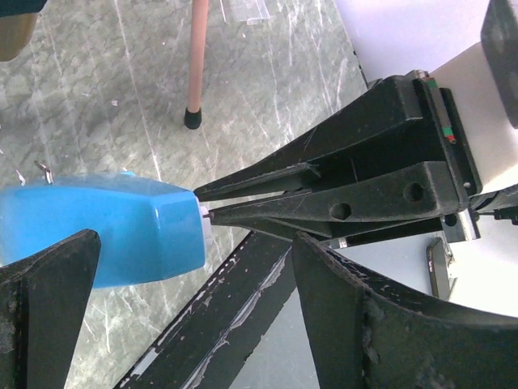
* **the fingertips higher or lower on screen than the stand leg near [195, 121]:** Lower.
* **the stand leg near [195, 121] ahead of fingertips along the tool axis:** 23.7 centimeters.
